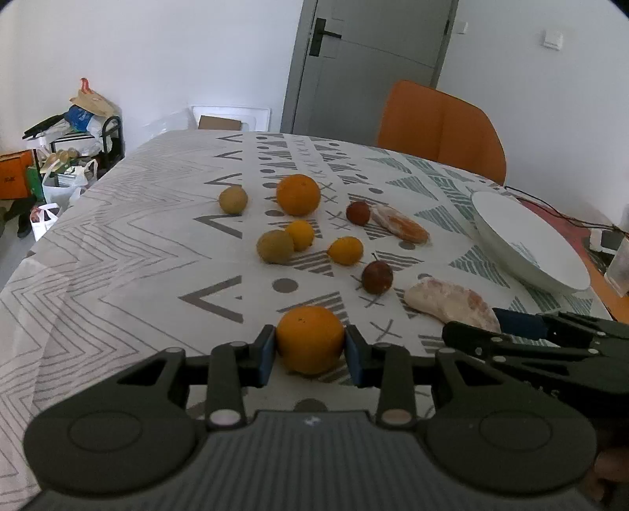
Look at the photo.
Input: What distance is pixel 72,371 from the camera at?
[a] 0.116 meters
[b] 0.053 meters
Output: [a]
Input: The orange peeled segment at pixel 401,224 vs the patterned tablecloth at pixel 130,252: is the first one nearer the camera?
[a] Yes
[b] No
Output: [b]
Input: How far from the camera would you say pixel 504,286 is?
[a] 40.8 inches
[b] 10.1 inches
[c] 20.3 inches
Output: [b]
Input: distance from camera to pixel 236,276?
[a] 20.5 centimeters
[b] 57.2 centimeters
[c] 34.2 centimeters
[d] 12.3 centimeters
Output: [a]
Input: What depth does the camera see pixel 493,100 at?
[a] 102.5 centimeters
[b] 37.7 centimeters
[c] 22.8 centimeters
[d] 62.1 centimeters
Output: [a]
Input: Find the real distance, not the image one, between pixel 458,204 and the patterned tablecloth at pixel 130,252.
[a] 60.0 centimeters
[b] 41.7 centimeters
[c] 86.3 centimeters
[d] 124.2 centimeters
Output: [b]
